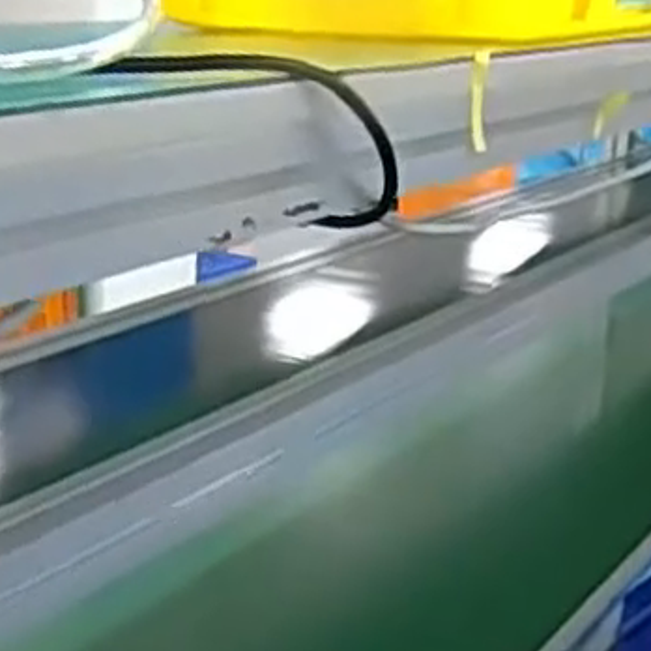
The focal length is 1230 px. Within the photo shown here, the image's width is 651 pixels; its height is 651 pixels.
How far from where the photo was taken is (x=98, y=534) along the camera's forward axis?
595mm

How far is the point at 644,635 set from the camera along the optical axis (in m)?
0.806

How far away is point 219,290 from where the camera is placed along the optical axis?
3.061 ft

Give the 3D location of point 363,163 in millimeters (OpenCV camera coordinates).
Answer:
(15, -66, 523)

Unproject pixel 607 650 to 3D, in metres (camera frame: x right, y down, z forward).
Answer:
(0.195, 0.226, 0.852)

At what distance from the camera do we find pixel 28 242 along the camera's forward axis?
1.373 ft

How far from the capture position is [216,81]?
1.487 ft

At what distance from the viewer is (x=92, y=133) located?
0.429m

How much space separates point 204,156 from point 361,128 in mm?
76

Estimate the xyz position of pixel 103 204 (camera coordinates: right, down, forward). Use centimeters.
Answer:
(-8.0, -4.3, 44.1)

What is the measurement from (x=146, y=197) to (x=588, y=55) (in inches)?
16.74

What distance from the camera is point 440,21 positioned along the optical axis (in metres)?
0.709

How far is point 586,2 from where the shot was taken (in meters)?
0.732

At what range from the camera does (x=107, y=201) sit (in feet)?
1.449
